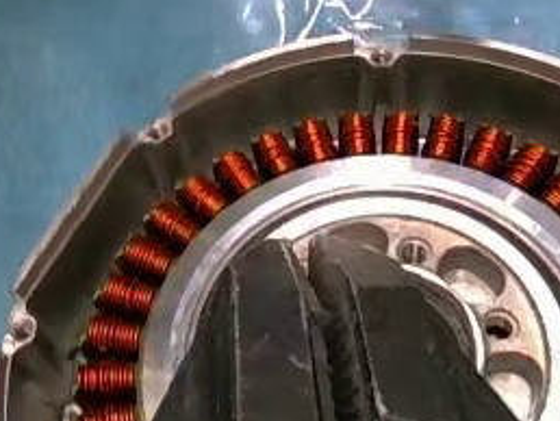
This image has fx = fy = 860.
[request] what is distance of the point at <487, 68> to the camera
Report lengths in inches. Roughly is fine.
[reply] The point at <487, 68> appears at a camera distance of 5 in.
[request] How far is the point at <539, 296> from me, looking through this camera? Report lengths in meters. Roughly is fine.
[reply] The distance between the lens and the point at <539, 296> is 0.11 m.
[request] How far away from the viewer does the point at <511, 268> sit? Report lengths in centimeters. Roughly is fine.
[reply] The point at <511, 268> has a depth from the camera of 11 cm.
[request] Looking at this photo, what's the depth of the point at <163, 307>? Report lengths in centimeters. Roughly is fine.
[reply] Relative to the camera, the point at <163, 307> sits at a depth of 11 cm.
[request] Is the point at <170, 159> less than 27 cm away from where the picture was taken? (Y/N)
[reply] Y
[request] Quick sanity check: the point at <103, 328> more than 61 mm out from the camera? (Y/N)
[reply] Y
